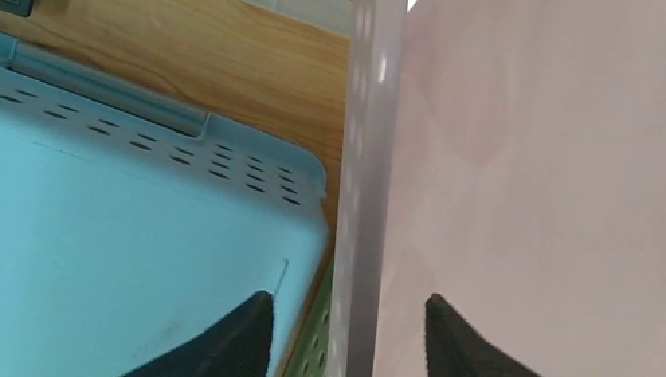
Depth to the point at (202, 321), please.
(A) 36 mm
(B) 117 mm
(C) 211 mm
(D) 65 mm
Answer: (C) 211 mm
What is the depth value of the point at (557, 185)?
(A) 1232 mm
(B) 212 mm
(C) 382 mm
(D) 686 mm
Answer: (B) 212 mm
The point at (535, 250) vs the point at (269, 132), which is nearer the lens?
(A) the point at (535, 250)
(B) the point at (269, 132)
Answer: (A) the point at (535, 250)
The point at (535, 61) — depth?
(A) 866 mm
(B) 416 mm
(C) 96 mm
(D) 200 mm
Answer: (D) 200 mm
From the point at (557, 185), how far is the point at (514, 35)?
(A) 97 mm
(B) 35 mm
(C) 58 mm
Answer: (C) 58 mm
